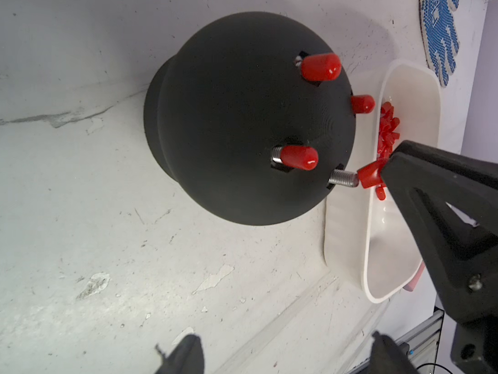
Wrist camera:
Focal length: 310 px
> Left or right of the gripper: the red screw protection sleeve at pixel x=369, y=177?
Right
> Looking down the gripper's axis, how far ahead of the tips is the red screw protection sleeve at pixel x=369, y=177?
About 8.0 cm
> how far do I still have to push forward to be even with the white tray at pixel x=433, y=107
About 32.8 cm
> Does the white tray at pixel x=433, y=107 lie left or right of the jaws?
Right
